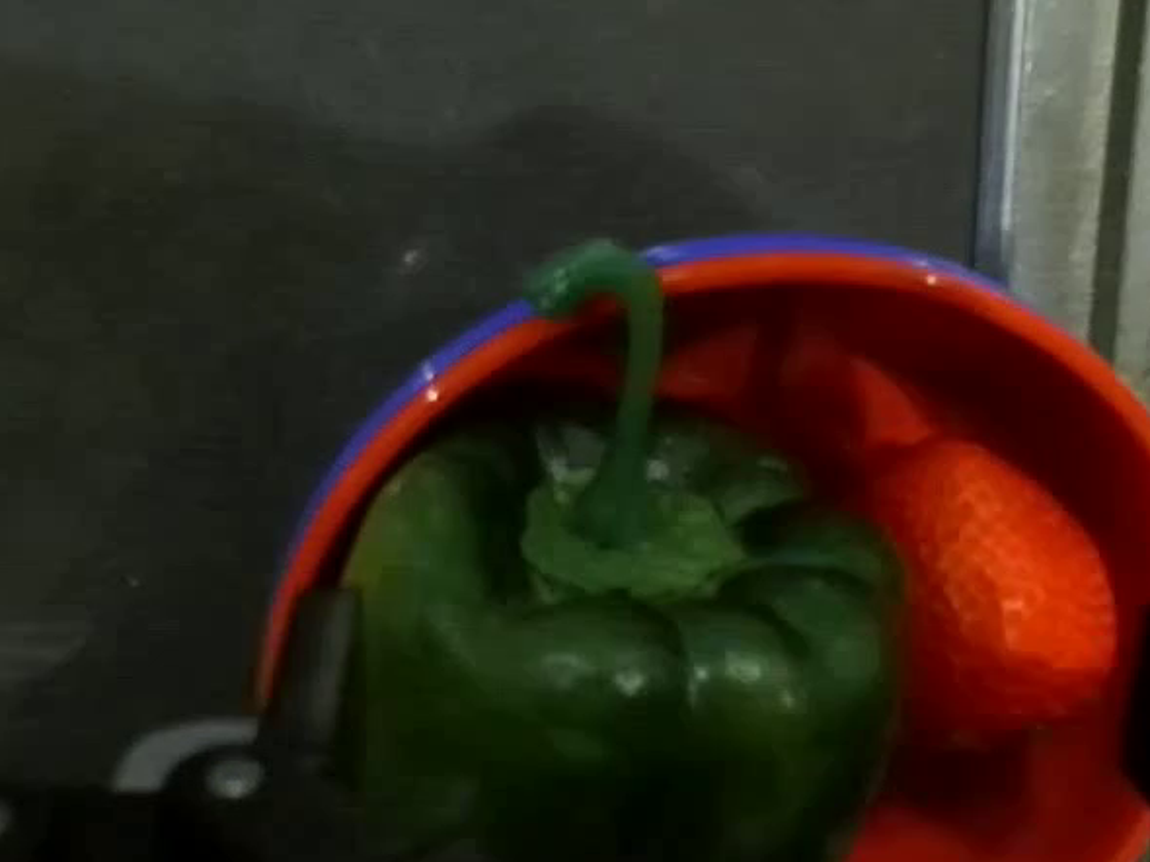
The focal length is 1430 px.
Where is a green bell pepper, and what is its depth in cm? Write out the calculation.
Pixel: (624, 677)
Endpoints: (388, 480), (891, 719)
Size in the image = sqrt((891 - 388)^2 + (719 - 480)^2) = 557 px
Real size ≈ 7.0 cm
Distance from the camera = focal length * real size / size in the image = 1430 * 7.0 / 557 = 18.0 cm
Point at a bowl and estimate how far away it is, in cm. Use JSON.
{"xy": [1006, 833], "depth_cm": 21.8}
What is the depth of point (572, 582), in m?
0.180
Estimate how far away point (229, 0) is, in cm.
21.2
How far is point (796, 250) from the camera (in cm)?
18.3
